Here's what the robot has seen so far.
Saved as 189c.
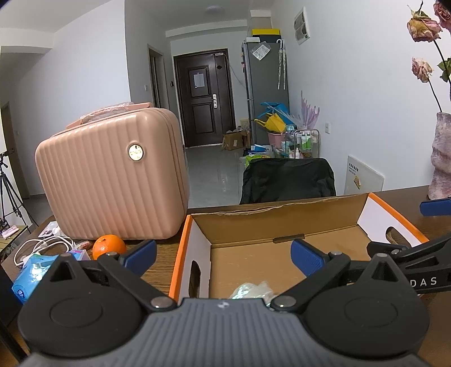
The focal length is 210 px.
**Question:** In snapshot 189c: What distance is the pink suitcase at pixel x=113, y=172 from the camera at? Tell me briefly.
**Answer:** Looks like 0.31 m.

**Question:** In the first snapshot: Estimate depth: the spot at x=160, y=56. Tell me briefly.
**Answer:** Maybe 3.15 m.

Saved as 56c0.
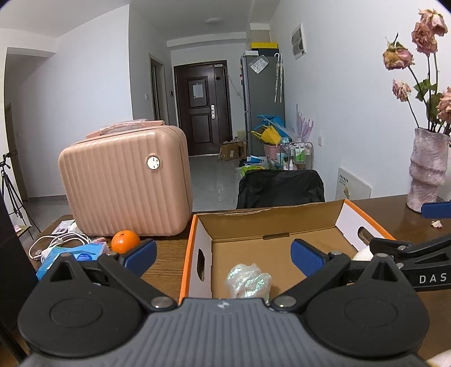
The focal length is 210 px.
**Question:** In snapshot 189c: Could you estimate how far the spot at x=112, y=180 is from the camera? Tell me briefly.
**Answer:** The depth is 0.31 m.

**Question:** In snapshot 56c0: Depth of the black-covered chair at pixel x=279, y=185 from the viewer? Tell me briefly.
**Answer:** It's 1.17 m away.

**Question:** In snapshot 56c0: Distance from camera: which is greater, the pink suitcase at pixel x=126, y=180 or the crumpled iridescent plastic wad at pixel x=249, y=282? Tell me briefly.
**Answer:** I'd go with the pink suitcase.

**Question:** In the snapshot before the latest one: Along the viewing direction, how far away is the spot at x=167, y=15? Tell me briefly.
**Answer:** 2.59 m, roughly.

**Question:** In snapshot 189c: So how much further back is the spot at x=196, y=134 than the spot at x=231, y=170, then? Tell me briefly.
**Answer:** I'd say 1.43 m.

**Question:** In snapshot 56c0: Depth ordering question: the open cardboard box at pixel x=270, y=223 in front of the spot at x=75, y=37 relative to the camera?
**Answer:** Yep

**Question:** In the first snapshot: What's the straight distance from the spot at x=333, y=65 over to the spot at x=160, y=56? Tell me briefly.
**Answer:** Roughly 3.13 m in a straight line.

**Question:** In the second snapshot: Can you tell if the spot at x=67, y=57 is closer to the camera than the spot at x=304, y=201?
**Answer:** Nope

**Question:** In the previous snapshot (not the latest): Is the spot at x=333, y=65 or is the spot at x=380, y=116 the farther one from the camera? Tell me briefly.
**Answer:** The spot at x=333, y=65 is the farther one.

